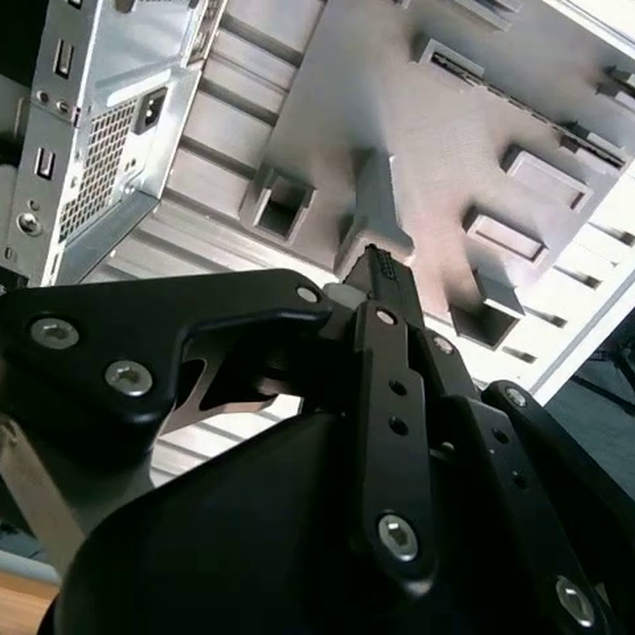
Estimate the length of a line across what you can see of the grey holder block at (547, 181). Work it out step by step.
Actual size: about 6.2 cm
Edges: (504, 157), (585, 202)
Size in the image = sqrt((585 - 504)^2 + (202 - 157)^2) = 93 px
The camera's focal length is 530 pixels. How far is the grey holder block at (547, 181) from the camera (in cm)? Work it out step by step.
Distance = focal length * actual size / size in the image = 530 * 6.2 / 93 = 35.3 cm
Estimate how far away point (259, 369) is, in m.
0.113
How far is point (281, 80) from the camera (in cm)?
32.5
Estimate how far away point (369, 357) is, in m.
0.101
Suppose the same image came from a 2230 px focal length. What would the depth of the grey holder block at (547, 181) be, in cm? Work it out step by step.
Distance = focal length * actual size / size in the image = 2230 * 6.2 / 93 = 148.7 cm
